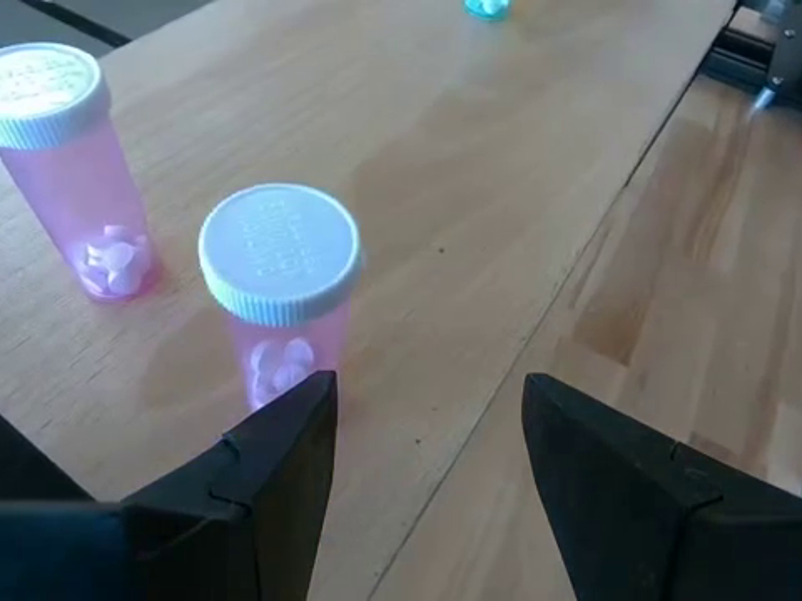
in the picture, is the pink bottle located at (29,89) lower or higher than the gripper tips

higher

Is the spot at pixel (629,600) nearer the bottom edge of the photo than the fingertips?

yes

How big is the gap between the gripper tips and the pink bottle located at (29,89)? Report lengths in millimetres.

101 mm

